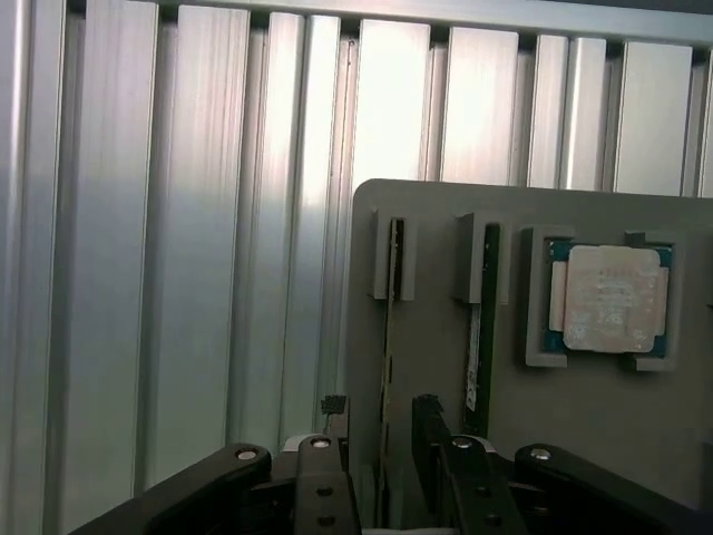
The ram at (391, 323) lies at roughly 18.7 cm from the camera.
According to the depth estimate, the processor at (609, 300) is 17.6 cm from the camera.
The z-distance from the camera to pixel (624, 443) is 19.1 cm.
